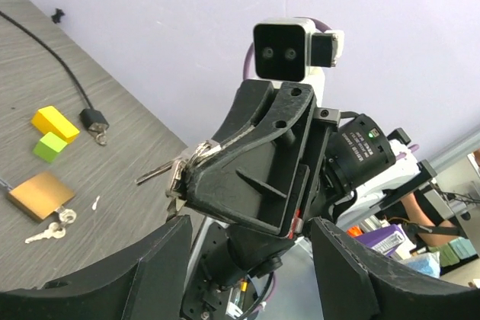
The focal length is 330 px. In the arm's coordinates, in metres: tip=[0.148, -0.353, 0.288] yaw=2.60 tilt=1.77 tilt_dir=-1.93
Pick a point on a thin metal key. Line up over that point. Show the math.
Thin metal key: pixel (55, 232)
Where the gripper would land: below the picture
Offset right in the picture ≈ -0.054 m
Offset up in the picture ≈ 0.167 m
Picture right, in the arm's axes = (cos(yaw), sin(yaw)) = (cos(2.60), sin(2.60)) = (-0.857, 0.516)
Picture up, in the arm's axes = (-sin(yaw), cos(yaw)) = (-0.516, -0.857)
Move = offset right × picture right + offset up × picture up = -0.054 × (-0.857, 0.516) + 0.167 × (-0.516, -0.857) = (-0.040, -0.171) m
New position = tip + move = (0.148, -0.353) + (-0.040, -0.171) = (0.108, -0.524) m
Distance to move = √((-0.040)² + (-0.171)²) = 0.176 m
Already lined up (within 0.02 m)? 0.176 ≥ 0.02, so no
